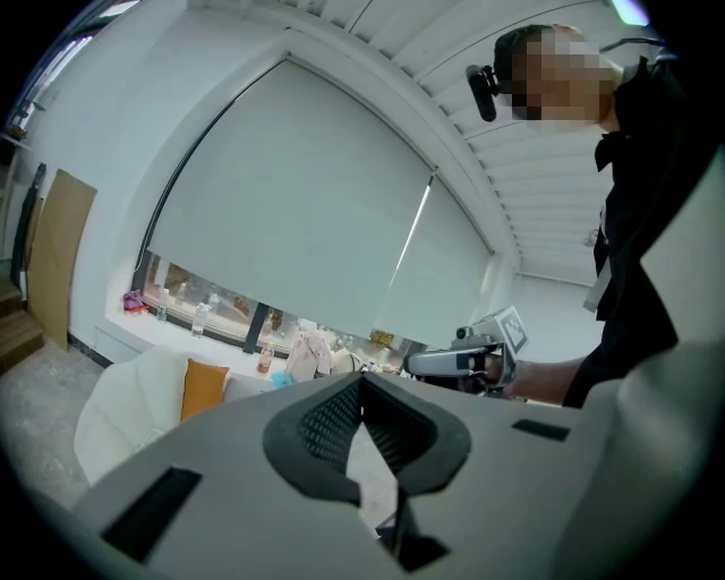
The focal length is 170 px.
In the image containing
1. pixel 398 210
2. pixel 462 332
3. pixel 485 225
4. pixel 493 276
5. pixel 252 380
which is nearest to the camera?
pixel 462 332

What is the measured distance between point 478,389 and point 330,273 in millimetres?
1100

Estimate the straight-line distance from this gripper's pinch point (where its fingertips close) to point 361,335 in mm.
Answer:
1322

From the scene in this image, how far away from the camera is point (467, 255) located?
2.051 metres

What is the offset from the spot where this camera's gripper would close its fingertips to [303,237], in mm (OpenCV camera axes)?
(-394, -398, 957)

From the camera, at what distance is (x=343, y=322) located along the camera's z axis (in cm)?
129.3

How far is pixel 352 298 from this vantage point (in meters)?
1.299

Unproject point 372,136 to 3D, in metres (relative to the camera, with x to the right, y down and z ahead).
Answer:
(0.089, -1.308, 1.168)

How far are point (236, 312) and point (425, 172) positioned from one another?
2128 millimetres

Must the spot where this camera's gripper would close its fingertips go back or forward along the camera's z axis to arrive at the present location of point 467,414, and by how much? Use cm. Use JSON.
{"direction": "back", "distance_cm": 5.6}

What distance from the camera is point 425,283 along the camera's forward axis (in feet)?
5.557

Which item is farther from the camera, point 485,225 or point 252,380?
point 485,225

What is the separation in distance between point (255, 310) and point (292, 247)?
0.497 m

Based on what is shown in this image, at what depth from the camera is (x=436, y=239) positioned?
1697 millimetres

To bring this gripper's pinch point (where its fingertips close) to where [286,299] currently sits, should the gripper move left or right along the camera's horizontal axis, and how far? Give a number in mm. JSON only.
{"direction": "left", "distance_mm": 508}

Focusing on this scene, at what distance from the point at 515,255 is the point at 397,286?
2.662 m

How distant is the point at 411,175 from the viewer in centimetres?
141.3

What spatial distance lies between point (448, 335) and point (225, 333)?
239.1 centimetres

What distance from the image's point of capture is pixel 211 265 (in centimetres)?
83.9

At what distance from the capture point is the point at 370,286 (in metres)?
1.360

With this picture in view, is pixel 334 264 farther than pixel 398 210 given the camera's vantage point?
No

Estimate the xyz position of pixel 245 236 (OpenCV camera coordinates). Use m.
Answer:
(-0.714, -0.327, 0.906)

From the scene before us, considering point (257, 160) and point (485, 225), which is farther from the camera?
point (485, 225)

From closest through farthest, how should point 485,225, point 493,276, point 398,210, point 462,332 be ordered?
point 462,332, point 398,210, point 485,225, point 493,276

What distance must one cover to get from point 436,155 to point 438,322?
1.863 metres

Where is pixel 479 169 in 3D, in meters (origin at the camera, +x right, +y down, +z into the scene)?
(1.355, -1.382, 1.489)

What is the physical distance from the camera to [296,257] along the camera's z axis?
42.00 inches
